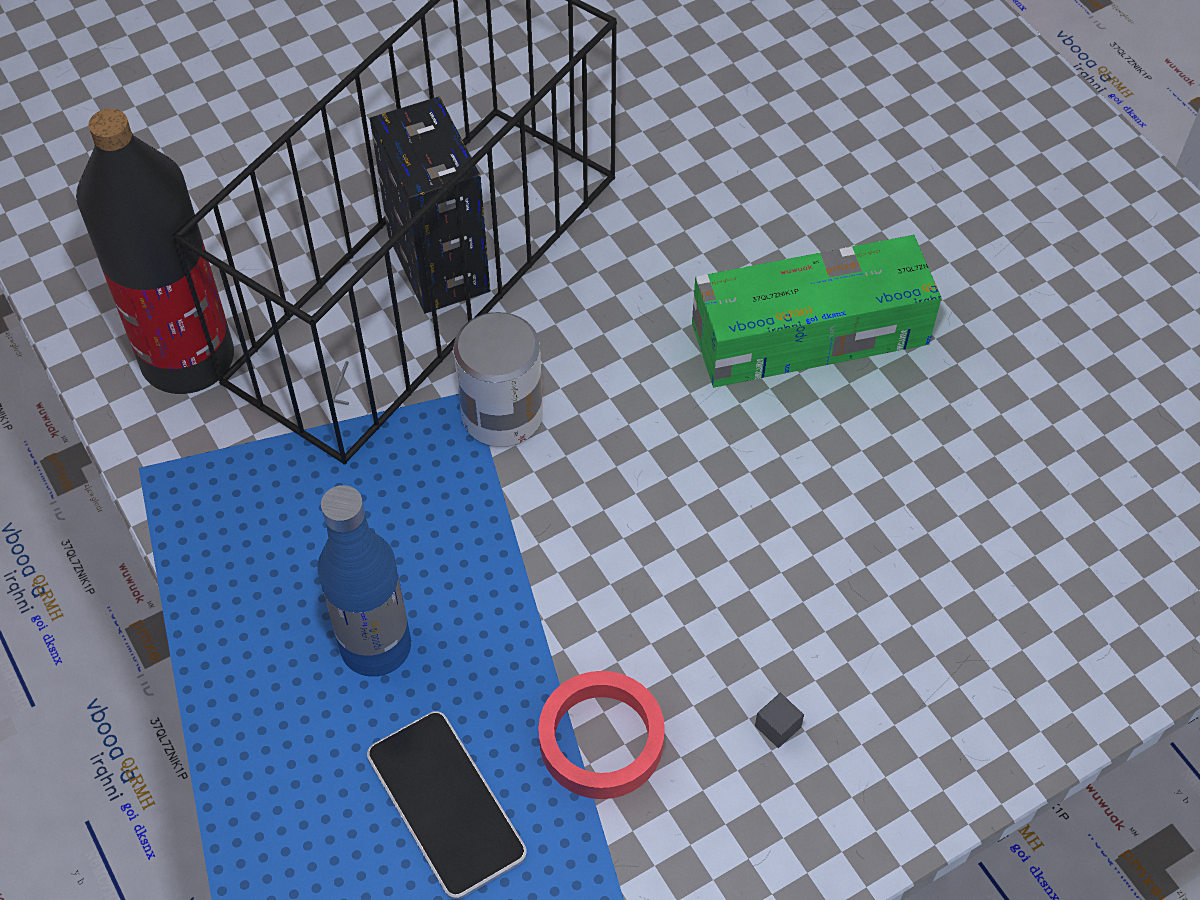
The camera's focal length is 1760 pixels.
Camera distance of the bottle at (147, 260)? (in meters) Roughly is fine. 1.5m
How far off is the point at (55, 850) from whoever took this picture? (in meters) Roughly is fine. 2.1m
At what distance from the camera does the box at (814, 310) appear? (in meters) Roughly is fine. 1.6m
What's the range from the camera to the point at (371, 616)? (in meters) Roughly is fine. 1.4m
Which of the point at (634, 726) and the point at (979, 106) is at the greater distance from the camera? the point at (979, 106)
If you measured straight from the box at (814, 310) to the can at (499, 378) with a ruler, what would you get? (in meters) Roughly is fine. 0.3m
